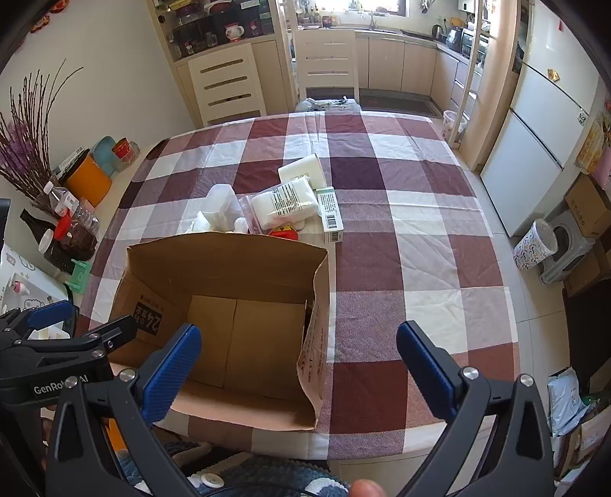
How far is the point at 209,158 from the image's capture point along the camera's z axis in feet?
1.680

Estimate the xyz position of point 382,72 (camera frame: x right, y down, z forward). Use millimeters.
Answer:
(730, -1625, 1506)

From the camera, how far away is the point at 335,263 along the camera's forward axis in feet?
1.255

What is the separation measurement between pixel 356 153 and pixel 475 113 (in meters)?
1.352

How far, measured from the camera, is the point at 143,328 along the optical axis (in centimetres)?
24.7

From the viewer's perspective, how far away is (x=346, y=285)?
1.200 feet

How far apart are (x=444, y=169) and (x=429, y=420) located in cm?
52.9

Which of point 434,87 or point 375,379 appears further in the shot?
point 434,87

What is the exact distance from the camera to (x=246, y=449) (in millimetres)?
251

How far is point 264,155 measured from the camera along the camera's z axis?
49.8 centimetres

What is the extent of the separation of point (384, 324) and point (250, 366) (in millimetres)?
210

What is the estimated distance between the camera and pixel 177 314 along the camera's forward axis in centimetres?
32.0

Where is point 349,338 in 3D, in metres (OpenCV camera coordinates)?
(0.074, 0.120, 0.332)

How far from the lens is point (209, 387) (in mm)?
265

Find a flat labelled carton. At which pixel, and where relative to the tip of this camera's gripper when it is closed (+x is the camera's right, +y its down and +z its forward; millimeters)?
(329, 214), offset (48, -107, 257)

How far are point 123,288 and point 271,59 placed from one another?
5.259ft

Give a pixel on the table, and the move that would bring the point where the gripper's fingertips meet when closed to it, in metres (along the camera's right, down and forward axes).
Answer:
(420, 245), offset (0.216, -0.058, 0.256)

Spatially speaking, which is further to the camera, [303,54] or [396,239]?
[303,54]

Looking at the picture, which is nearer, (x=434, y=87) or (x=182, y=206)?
(x=182, y=206)
